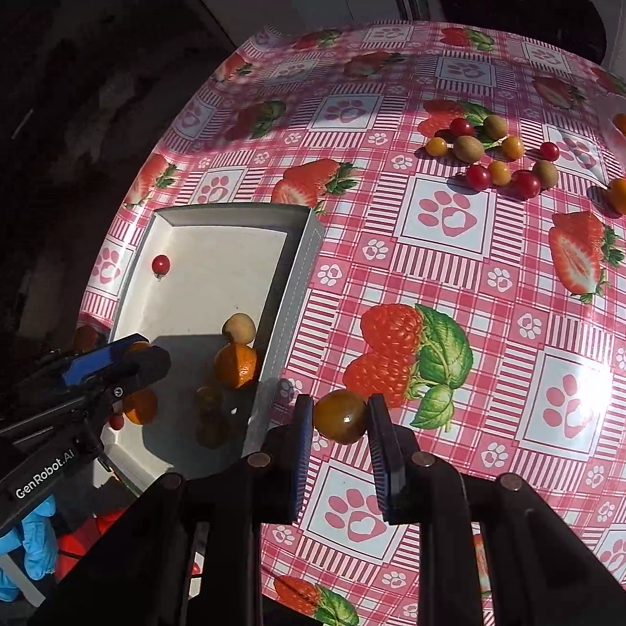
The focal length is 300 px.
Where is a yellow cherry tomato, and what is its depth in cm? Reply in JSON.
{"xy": [339, 415], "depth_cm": 11.2}
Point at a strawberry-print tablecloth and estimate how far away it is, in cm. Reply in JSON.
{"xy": [442, 270], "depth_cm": 21.1}
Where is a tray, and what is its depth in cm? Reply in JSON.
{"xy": [293, 275], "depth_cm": 20.8}
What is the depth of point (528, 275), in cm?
19.1
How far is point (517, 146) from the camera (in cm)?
19.2
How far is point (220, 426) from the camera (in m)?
0.22
